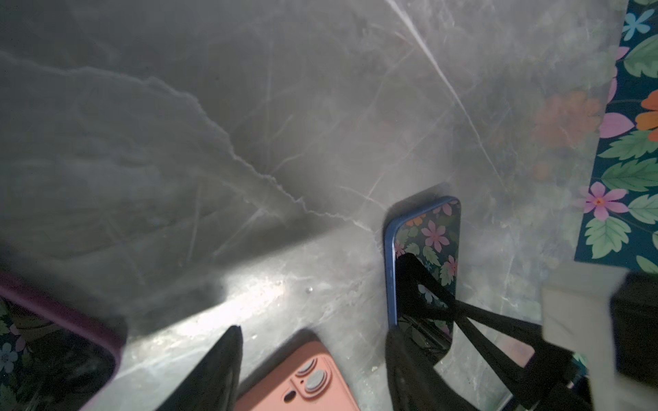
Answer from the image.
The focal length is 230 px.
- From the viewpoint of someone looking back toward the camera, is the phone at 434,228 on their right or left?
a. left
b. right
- a. left
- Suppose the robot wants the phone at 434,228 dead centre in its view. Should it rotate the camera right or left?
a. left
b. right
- b. right
